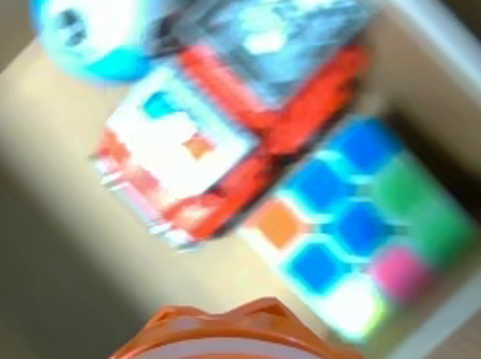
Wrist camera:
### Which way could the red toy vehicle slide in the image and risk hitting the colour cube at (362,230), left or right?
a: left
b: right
b

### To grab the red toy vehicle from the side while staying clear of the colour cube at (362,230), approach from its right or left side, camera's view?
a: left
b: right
a

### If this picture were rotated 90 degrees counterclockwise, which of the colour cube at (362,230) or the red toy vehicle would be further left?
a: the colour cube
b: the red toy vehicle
b

